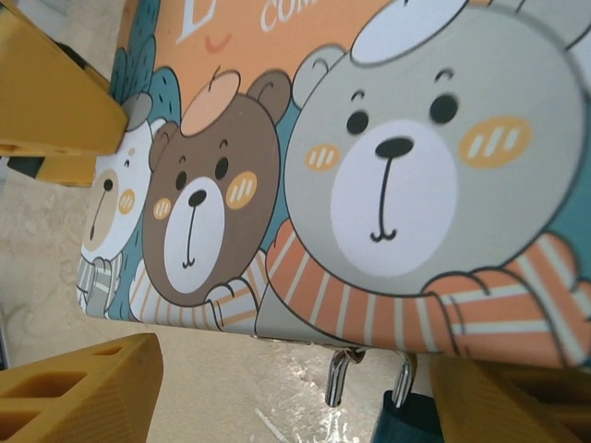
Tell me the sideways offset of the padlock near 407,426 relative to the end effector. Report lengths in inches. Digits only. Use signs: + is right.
1.1
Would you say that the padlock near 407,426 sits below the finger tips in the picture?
yes
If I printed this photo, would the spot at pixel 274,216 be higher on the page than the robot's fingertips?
yes
